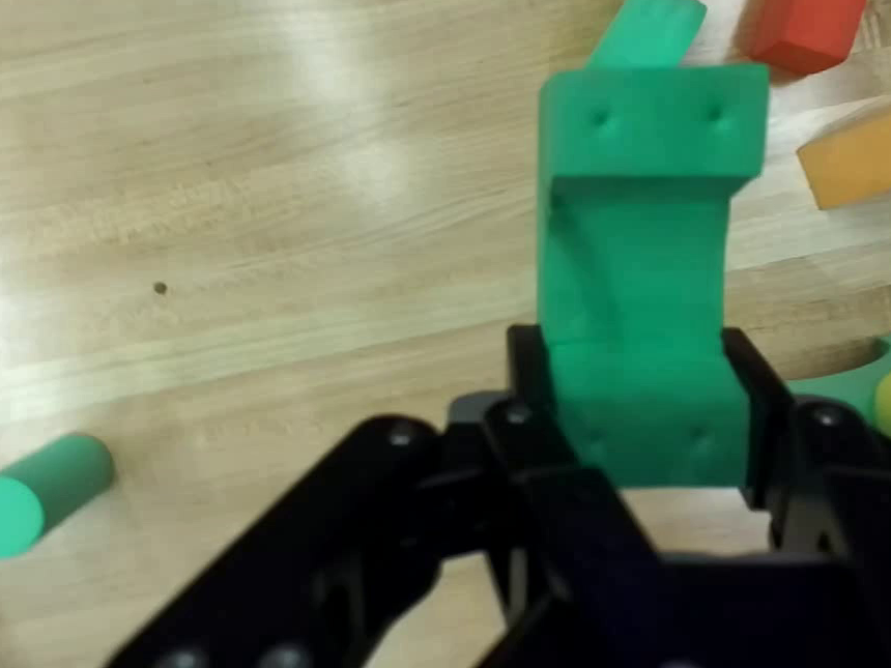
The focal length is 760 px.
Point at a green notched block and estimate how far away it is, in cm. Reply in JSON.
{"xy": [641, 254], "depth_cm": 15.1}
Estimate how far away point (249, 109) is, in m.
0.39
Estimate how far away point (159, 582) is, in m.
0.41
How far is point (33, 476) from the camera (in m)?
0.34
